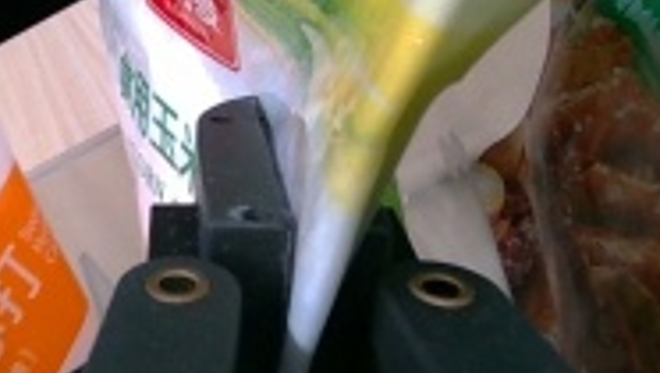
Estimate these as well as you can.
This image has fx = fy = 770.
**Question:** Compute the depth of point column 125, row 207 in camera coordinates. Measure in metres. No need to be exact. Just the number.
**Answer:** 0.23

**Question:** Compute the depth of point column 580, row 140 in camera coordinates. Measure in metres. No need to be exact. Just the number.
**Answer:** 0.21

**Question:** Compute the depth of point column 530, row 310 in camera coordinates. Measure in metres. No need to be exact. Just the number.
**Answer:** 0.26

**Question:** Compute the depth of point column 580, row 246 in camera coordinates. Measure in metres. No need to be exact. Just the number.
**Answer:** 0.21

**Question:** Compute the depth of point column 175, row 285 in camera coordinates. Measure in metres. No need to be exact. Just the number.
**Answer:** 0.07

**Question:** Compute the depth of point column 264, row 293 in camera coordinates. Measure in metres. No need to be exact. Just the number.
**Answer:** 0.08

